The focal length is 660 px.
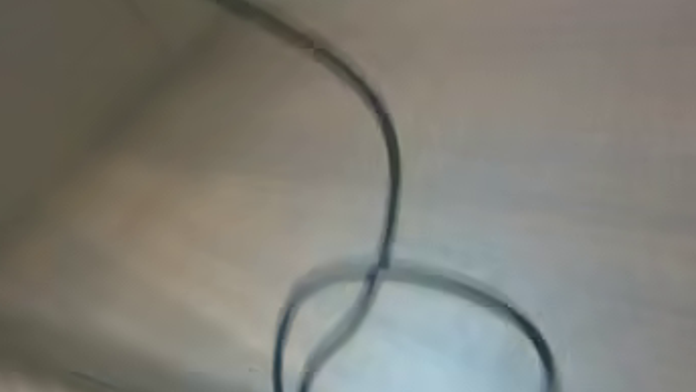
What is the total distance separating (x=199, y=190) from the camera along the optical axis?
567 millimetres

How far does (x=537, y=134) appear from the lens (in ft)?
1.325

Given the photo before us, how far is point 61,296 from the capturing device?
1.838 ft

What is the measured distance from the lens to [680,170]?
33.3 centimetres

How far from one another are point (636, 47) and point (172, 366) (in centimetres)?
35.5

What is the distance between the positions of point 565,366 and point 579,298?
0.120ft

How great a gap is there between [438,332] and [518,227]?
0.074 m

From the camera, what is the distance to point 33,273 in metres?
0.617

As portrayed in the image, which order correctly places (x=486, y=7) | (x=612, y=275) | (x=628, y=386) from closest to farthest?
(x=628, y=386) → (x=612, y=275) → (x=486, y=7)

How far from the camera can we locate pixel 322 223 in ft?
1.469

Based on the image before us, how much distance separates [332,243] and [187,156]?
0.842 feet

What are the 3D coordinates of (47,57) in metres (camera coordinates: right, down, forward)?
(-0.351, -0.162, 0.747)

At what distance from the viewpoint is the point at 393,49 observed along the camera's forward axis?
569 mm

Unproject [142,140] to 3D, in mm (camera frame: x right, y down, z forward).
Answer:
(-227, -61, 712)

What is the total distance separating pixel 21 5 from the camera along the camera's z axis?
72.2 centimetres

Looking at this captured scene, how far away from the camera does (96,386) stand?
0.445 m

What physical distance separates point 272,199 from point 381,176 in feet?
0.310

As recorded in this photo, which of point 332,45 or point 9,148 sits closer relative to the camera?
point 332,45

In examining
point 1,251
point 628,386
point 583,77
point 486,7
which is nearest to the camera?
point 628,386

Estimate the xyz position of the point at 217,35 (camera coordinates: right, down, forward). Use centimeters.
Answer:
(-16.6, -20.3, 82.6)

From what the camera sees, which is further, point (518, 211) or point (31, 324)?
point (31, 324)

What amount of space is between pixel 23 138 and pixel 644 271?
0.684m

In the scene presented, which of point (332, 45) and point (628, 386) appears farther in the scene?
point (332, 45)
